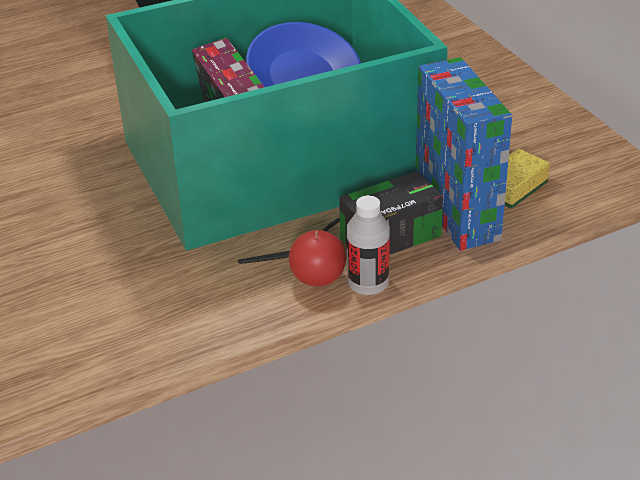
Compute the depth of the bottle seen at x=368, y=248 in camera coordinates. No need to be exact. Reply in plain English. I'd estimate 151 cm.
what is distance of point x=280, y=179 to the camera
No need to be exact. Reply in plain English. It's about 164 cm away.
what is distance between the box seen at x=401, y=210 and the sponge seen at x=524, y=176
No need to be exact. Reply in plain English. About 22 cm apart.
